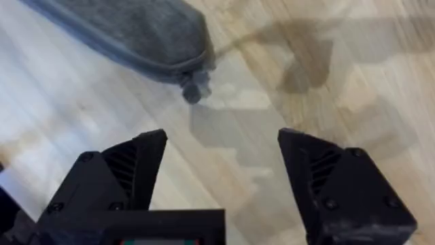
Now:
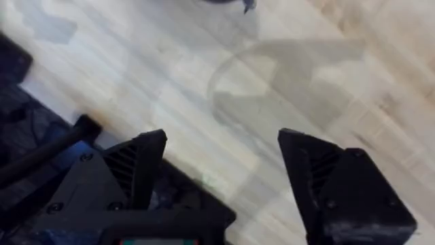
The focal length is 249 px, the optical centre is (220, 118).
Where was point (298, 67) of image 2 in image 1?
[244, 182]
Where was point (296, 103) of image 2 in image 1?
[233, 219]
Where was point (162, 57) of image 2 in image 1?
[81, 116]
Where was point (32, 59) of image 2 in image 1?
out of view
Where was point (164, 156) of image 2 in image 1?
hidden
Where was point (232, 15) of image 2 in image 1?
[175, 98]
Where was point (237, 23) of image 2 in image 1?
[180, 109]
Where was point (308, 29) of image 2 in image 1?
[267, 146]
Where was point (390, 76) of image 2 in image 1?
hidden
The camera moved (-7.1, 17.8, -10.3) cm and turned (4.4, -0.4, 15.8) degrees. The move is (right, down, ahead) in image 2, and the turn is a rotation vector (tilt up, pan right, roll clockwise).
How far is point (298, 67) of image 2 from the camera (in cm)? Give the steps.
In image 1: (244, 182)
Lens distortion: small
Without the rotation = (244, 182) rotated by (-4.4, 0.4, -15.8) degrees = (266, 193)
Disparity in y = 193 - 67 = 126 px
Pixels from centre = 193 - 118 = 75 px
Depth = (focal length * move down - pixels from centre * move ahead) / disparity = (249 * 17.8 - 75 * (-10.3)) / 126 = (4432.2 - (-772.5)) / 126 = 5204.7 / 126 = 41.3 cm
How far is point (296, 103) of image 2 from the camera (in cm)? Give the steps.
In image 1: (233, 219)
Lens distortion: small
Without the rotation = (233, 219) rotated by (-4.4, 0.4, -15.8) degrees = (266, 234)
Disparity in y = 234 - 103 = 131 px
Pixels from centre = 234 - 118 = 116 px
Depth = (focal length * move down - pixels from centre * move ahead) / disparity = (249 * 17.8 - 116 * (-10.3)) / 131 = (4432.2 - (-1194.8)) / 131 = 5627 / 131 = 43.0 cm
